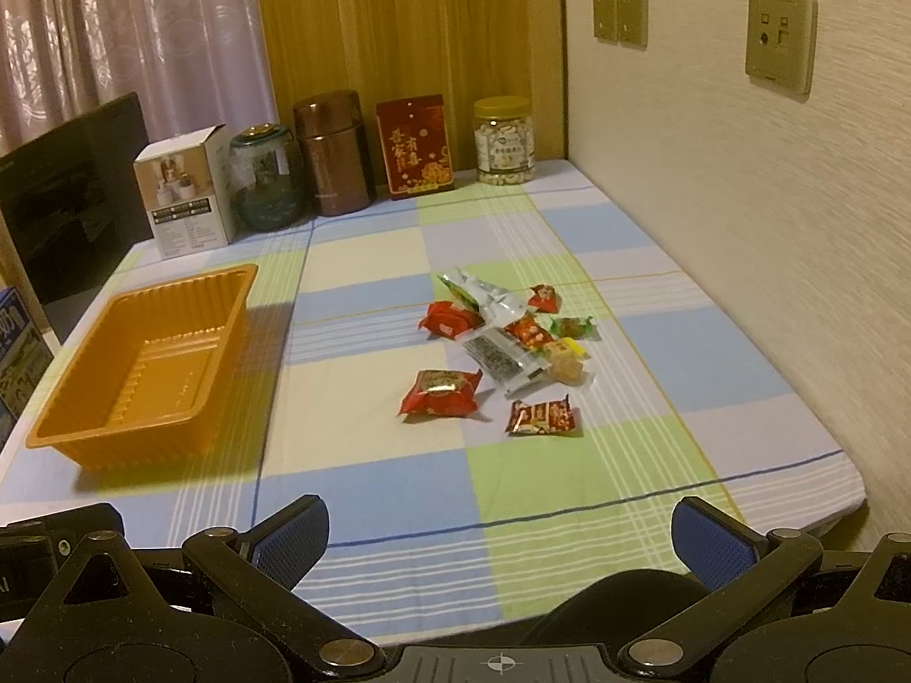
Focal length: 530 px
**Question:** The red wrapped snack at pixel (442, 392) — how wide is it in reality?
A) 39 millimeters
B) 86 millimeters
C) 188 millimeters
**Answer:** A)

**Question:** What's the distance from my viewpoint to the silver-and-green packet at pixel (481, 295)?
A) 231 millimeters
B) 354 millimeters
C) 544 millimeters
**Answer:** C)

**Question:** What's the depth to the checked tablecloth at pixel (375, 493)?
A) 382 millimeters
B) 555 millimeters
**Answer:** A)

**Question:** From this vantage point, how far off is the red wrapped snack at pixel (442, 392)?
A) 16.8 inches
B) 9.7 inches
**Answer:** A)

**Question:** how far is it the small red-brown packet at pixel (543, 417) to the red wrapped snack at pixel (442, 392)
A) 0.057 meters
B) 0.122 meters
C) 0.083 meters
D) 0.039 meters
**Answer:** C)

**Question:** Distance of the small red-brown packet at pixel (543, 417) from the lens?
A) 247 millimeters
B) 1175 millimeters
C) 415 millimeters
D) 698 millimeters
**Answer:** C)

